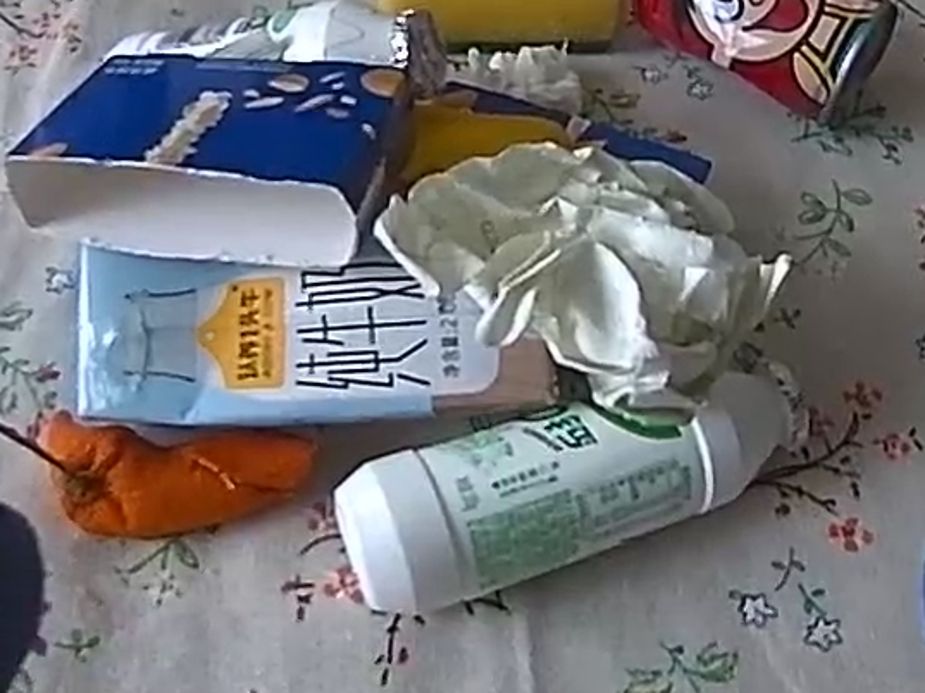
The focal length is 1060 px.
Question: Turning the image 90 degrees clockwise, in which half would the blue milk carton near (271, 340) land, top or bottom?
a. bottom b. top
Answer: b

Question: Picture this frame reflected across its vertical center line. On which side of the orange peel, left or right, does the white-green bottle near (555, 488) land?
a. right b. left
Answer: b

